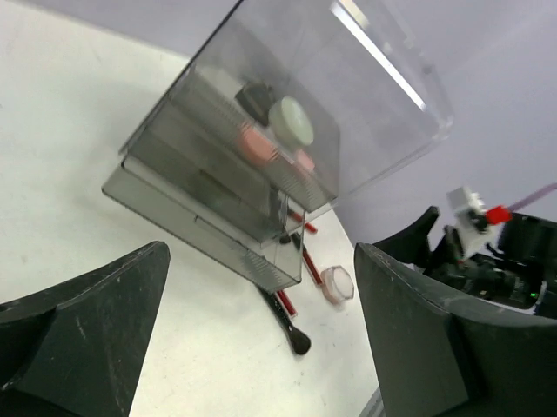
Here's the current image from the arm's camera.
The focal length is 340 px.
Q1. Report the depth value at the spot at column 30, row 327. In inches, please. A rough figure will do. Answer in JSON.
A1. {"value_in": 3}

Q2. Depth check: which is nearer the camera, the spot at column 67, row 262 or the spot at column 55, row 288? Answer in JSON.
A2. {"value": "spot at column 55, row 288"}

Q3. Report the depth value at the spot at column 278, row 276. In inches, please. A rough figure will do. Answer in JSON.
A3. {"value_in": 16}

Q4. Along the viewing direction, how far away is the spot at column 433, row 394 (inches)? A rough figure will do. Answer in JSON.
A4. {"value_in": 3}

